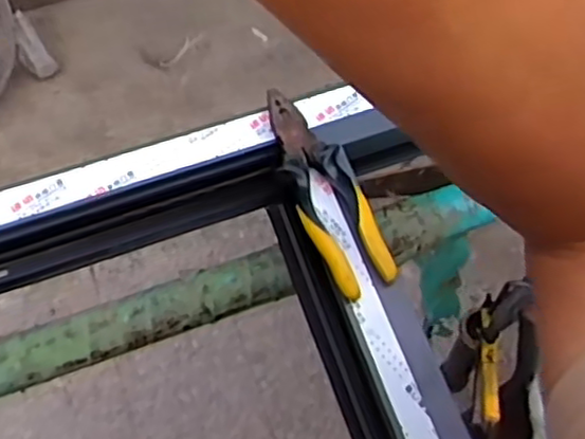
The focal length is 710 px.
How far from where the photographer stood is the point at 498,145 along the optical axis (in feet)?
0.791

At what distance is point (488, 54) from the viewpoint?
0.208m

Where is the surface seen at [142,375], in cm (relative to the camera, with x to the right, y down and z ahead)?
(-38.5, 39.9, 186.0)

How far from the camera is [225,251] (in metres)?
2.039

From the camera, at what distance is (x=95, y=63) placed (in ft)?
7.079

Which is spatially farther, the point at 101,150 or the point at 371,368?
the point at 101,150

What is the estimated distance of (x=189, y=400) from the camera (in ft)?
6.003

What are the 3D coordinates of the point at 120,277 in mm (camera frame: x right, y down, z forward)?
(-485, 163, 2036)

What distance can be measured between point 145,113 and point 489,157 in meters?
1.999

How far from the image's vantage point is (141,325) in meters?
0.665

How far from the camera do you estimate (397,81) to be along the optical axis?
22.4 cm

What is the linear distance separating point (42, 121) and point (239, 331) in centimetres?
86.6

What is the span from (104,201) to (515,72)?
19.18 inches

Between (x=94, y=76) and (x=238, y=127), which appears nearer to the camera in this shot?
(x=238, y=127)

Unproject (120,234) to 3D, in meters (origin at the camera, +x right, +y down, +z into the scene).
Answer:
(-0.160, 0.014, 0.671)

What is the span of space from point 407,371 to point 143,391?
4.598ft

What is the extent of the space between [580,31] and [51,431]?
1.827 metres

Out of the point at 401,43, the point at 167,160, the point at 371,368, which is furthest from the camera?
the point at 167,160

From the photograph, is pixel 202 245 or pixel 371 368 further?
pixel 202 245

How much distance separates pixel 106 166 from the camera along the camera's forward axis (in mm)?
636

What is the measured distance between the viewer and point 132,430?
1.802 m

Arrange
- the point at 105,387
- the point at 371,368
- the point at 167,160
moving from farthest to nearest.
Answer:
the point at 105,387, the point at 167,160, the point at 371,368

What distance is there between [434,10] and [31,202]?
50.4cm
